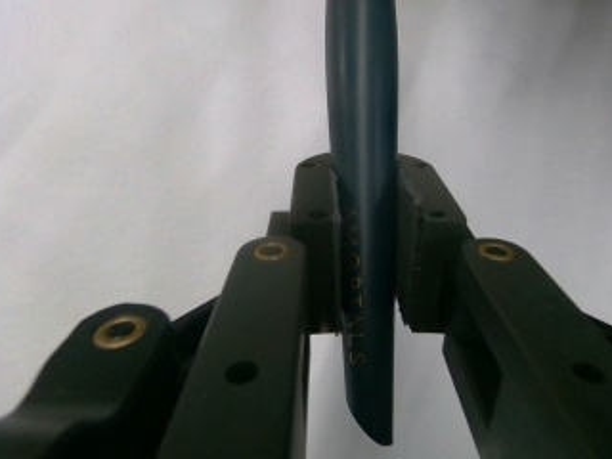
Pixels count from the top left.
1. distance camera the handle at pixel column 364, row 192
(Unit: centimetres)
9.5 cm
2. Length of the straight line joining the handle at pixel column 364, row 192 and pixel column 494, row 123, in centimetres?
12.7 cm
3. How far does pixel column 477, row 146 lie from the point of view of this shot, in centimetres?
18.5 cm
